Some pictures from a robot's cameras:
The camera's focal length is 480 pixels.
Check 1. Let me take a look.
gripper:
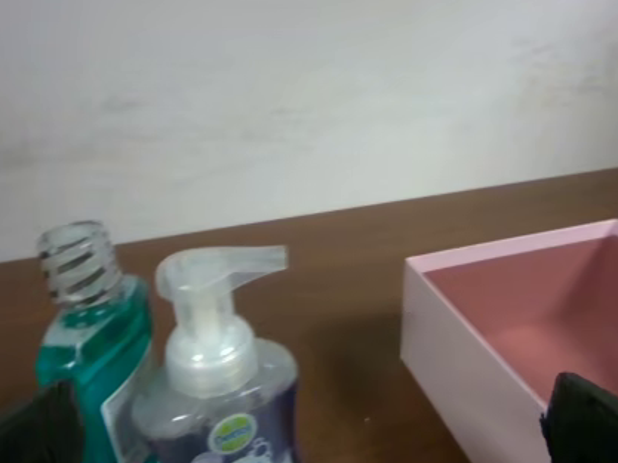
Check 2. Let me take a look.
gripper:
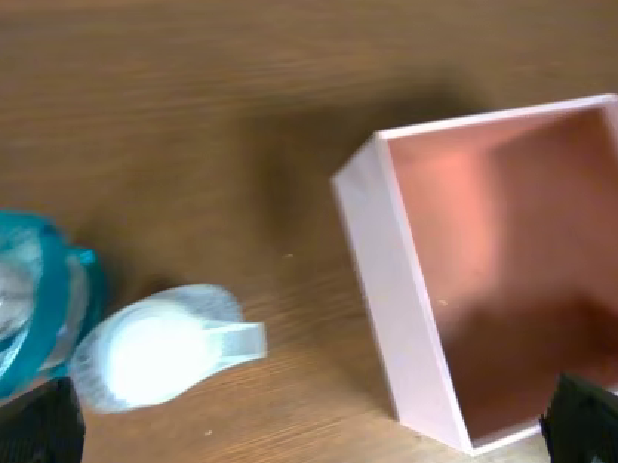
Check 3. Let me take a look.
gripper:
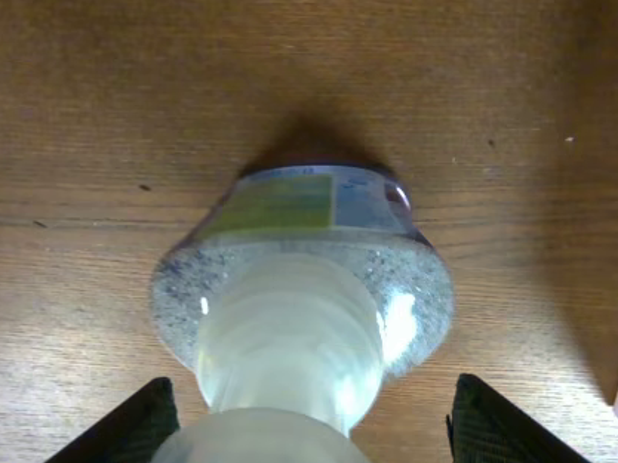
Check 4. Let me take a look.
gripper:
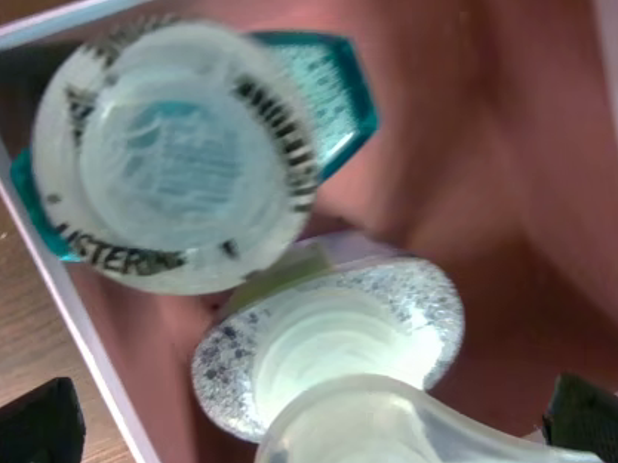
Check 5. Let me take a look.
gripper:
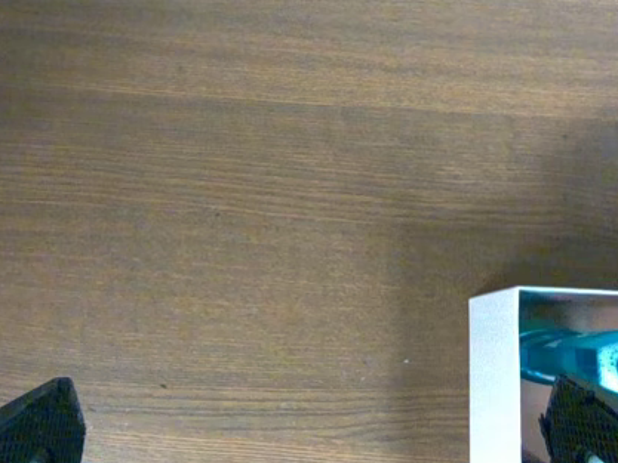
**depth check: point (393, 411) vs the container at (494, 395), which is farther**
Of point (393, 411) and the container at (494, 395), the one with the larger depth is point (393, 411).

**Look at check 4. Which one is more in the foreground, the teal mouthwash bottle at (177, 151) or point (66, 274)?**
The teal mouthwash bottle at (177, 151) and point (66, 274) differ in depth, and the closer of them is the teal mouthwash bottle at (177, 151).

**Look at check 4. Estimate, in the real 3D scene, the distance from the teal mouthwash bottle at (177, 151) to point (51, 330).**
The teal mouthwash bottle at (177, 151) and point (51, 330) are 21.4 cm apart.

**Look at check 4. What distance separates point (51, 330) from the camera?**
Point (51, 330) appears at a camera distance of 22.9 cm.

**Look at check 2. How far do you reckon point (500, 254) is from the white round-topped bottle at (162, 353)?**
Point (500, 254) and the white round-topped bottle at (162, 353) sit about 30.9 cm from each other.

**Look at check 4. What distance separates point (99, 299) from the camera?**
Looking through the camera, point (99, 299) is about 16.1 cm away.

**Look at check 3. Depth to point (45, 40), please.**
The range from the camera to point (45, 40) is 20.7 cm.

